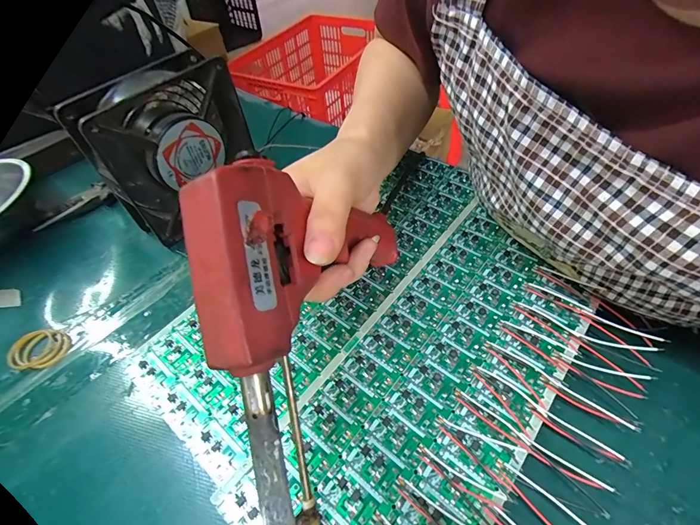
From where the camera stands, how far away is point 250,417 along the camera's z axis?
14.3cm

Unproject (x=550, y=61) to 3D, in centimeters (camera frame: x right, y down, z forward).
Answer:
(9.9, -9.9, 17.5)

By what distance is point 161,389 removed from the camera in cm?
22.0

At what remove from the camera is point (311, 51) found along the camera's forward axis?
1776mm

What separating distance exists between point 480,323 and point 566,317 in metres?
0.06

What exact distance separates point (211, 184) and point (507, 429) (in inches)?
7.65

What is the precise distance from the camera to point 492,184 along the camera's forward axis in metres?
0.24

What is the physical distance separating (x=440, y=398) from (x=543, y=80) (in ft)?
0.58

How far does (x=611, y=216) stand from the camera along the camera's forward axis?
0.573 ft

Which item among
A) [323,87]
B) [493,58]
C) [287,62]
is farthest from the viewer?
[287,62]

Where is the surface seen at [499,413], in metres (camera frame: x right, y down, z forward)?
(0.084, 0.085, 0.200)

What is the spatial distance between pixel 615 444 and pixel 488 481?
7.7 centimetres

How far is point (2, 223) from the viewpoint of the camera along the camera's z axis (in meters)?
0.29

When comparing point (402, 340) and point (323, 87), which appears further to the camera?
point (323, 87)

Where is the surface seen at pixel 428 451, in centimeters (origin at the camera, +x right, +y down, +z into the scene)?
(4.2, 10.2, 19.1)

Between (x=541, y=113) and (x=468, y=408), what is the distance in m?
0.16

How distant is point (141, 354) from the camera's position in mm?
237

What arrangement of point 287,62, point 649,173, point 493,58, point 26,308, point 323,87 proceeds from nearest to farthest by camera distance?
1. point 649,173
2. point 493,58
3. point 26,308
4. point 323,87
5. point 287,62

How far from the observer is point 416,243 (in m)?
0.28

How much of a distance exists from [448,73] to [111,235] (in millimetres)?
315

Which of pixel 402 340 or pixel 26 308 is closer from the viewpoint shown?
pixel 402 340

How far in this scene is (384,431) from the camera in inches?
7.82

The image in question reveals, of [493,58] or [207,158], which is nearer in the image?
[493,58]
